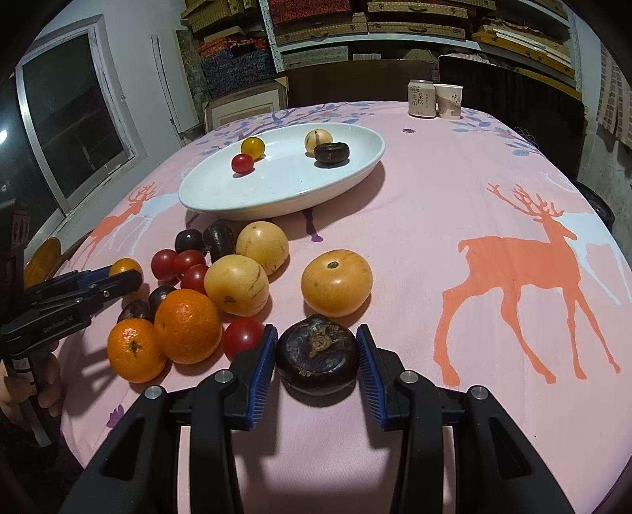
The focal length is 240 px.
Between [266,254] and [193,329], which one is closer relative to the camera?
[193,329]

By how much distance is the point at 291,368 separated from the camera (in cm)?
10.3

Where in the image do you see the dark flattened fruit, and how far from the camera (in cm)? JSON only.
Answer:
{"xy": [316, 354], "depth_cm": 10.5}

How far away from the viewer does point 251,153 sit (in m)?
0.319

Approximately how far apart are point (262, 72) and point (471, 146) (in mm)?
1502

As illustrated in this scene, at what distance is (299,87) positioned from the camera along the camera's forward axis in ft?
3.700

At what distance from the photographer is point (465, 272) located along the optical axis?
0.499ft

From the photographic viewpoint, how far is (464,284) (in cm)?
14.5

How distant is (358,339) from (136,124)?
163.4cm

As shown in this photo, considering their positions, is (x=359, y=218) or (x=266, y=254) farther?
(x=359, y=218)

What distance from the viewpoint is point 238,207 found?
18.3 centimetres

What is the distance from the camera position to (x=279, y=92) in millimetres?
1141

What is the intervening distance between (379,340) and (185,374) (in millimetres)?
126

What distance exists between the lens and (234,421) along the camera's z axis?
64 millimetres

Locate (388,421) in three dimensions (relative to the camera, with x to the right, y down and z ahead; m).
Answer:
(0.023, 0.048, 0.064)

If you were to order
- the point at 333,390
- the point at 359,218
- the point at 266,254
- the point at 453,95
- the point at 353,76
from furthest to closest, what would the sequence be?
the point at 353,76 > the point at 453,95 > the point at 359,218 > the point at 266,254 > the point at 333,390

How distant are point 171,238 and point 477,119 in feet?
2.148

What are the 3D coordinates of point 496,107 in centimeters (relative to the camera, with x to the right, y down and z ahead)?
(92.5, -83.9, 78.6)
